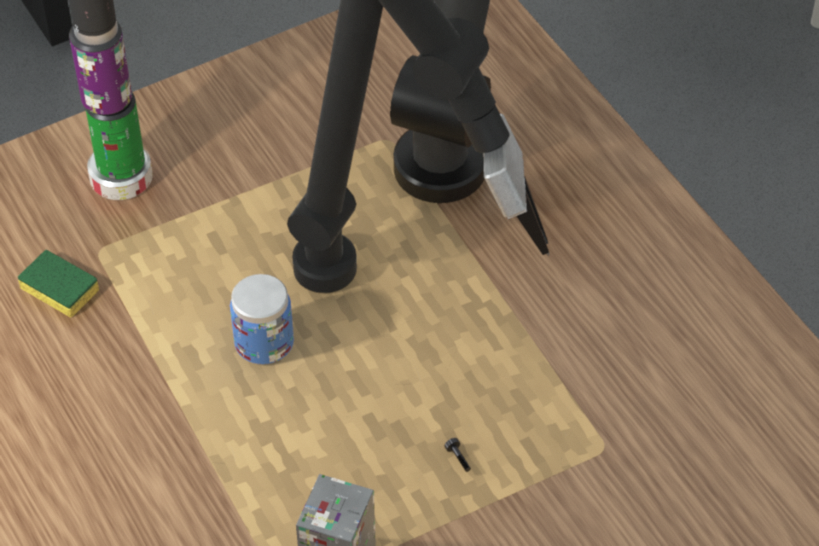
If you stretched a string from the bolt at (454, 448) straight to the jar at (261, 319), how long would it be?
0.28 m
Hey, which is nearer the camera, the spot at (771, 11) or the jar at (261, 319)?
the jar at (261, 319)
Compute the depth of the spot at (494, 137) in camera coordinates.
2.31 m
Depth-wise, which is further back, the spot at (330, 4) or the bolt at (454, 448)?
the spot at (330, 4)
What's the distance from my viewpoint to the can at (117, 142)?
2.65 m
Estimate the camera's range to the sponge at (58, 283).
2.61 m
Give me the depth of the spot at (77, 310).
2.61 m
